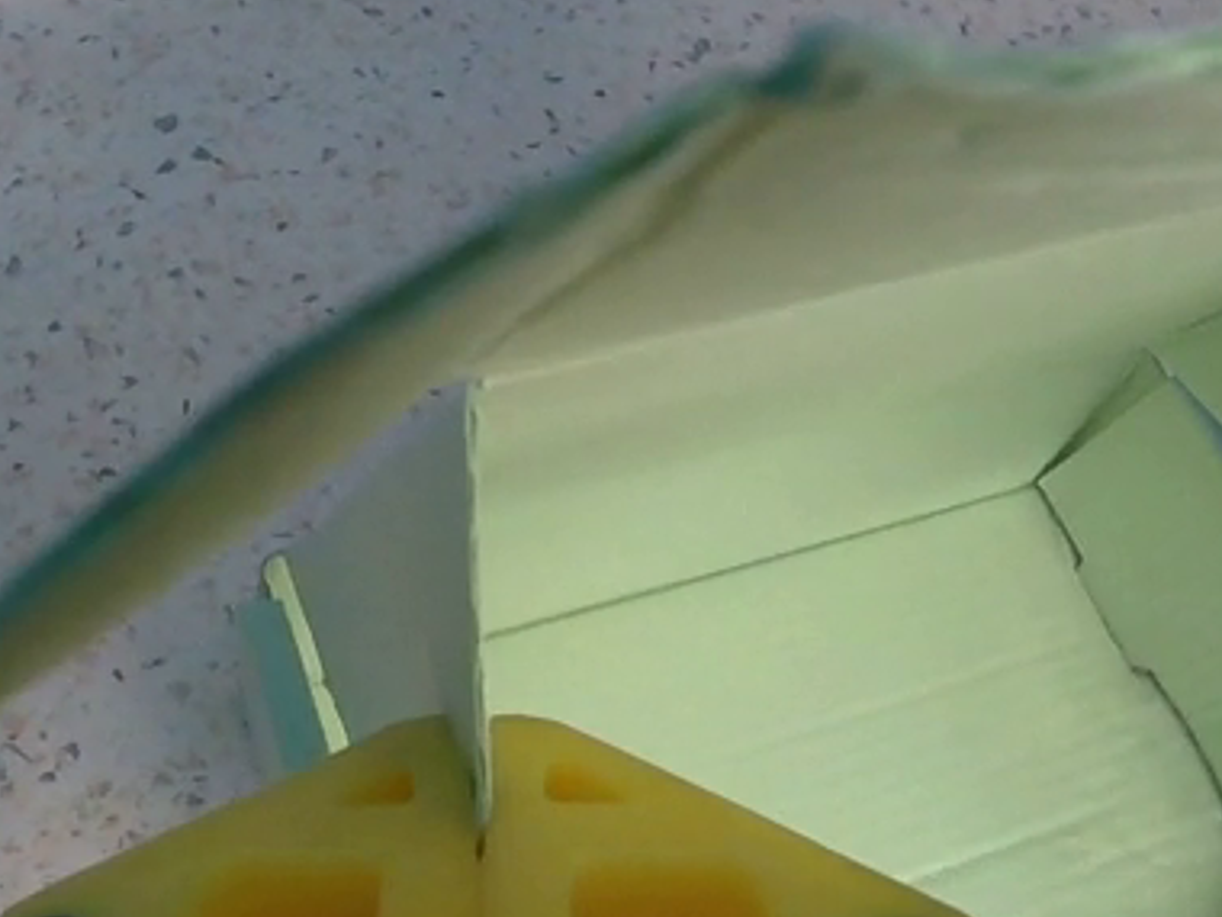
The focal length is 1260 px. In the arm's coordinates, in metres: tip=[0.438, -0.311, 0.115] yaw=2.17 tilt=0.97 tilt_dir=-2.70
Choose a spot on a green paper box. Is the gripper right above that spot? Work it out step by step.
Green paper box: at (834, 487)
Spot straight below the gripper: (336, 881)
Gap right in the image: about 0.075 m
Gap up in the image: about 0.059 m
Image right, in the arm's axes = (cos(yaw), sin(yaw)) = (cos(2.17), sin(2.17)) = (-0.564, 0.826)
Image up, in the arm's axes = (-sin(yaw), cos(yaw)) = (-0.826, -0.564)
Move = gap right * image right + gap up * image up = 0.075 * (-0.564, 0.826) + 0.059 * (-0.826, -0.564) = (-0.091, 0.029) m
New position = tip + move = (0.438, -0.311) + (-0.091, 0.029) = (0.347, -0.282) m
Length of the move = sqrt((-0.091)^2 + 0.029^2) = 0.096 m
Lined up (within 0.02 m)? 0.096 >= 0.02, so no
